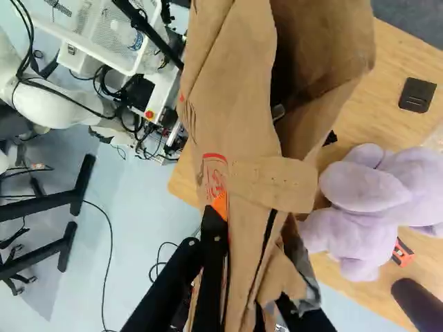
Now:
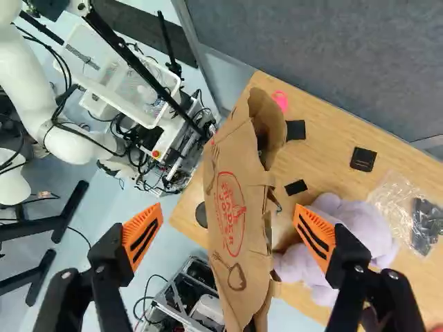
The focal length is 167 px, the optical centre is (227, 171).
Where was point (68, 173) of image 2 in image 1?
[73, 148]
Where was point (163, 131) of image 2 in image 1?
[153, 86]
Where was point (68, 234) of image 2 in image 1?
[85, 207]
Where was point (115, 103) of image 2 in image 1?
[87, 48]
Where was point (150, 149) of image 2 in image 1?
[143, 110]
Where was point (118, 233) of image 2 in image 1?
moved
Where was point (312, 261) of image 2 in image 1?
[343, 229]
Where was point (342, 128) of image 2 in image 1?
[389, 51]
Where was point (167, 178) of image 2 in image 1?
[168, 143]
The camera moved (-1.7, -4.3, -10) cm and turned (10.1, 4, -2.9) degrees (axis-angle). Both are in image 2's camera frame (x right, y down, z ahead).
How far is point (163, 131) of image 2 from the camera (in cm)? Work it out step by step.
In image 1: (153, 86)
Lens distortion: small
Corrected for the turn = (153, 86) rotated by (-10.1, -4, 2.9) degrees = (148, 115)
Shift in y = 115 - 131 = -16 px
Pixels from centre = 115 - 171 = -56 px
Depth = (focal length · move down - pixels from centre · move ahead) / shift = (167 · (-4.3) - (-56) · (-10)) / (-16) = (-718.1 - 560) / (-16) = -1278.1 / (-16) = 79.9 cm
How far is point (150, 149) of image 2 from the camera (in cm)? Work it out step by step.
In image 1: (143, 110)
Lens distortion: small
Corrected for the turn = (143, 110) rotated by (-10.1, -4, 2.9) degrees = (135, 136)
Shift in x = 135 - 150 = -15 px
Pixels from centre = 135 - 227 = -92 px
Depth = (focal length · move right - pixels from centre · move ahead) / shift = (167 · (-1.7) - (-92) · (-10)) / (-15) = (-283.9 - 920) / (-15) = -1203.9 / (-15) = 80.3 cm
